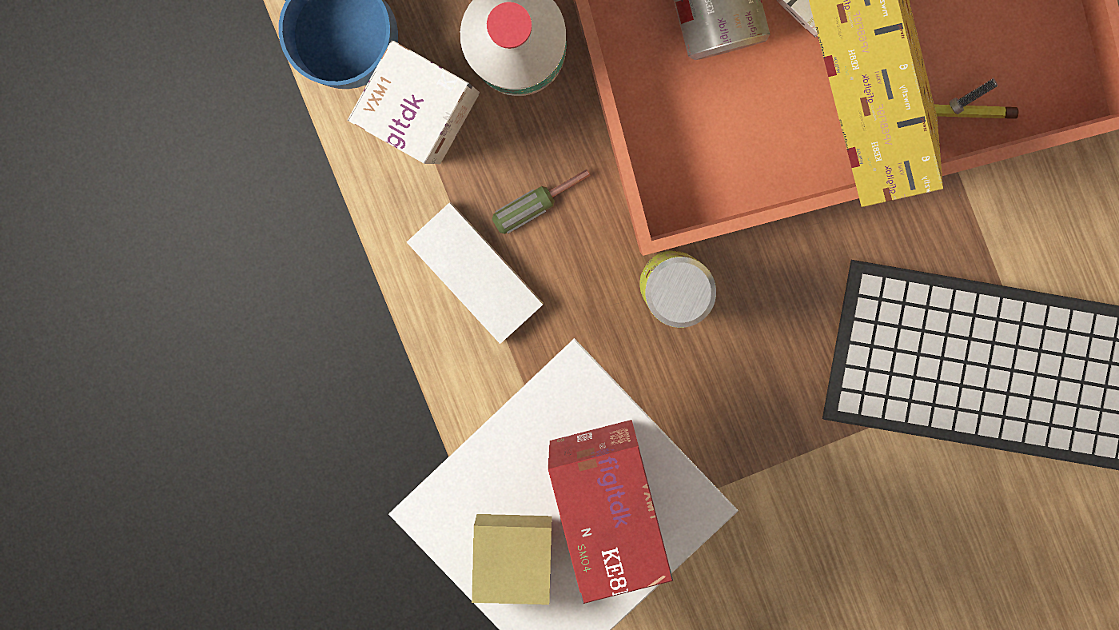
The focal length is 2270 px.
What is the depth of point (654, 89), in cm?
180.9
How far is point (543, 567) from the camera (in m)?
1.599
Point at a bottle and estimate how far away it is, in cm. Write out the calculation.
Location: (514, 43)
Edge pixels: (462, 47), (565, 47)
Span in pixels = 565 - 462 = 103 px
True span ≈ 7.3 cm
Depth = focal length · true span / span in pixels = 2270 · 7.3 / 103 = 160.9 cm
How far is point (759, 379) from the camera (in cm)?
182.7
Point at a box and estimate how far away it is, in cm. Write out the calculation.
Location: (607, 512)
Edge pixels: (562, 523), (651, 500)
Span in pixels = √((651 - 562)² + (523 - 500)²) = 92 px
True span ≈ 6.1 cm
Depth = focal length · true span / span in pixels = 2270 · 6.1 / 92 = 150.5 cm
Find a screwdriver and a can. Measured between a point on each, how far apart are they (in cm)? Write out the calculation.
Screwdriver: at (531, 205), depth ≈ 179.9 cm
Can: at (678, 289), depth ≈ 168.8 cm
Difference across the image ≈ 13.0 cm
Depth difference = 179.9 - 168.8 = 11.1 cm
Straight-line distance = √(difference across the image² + depth difference²) = √(13.0² + 11.1²) = 17.1 cm
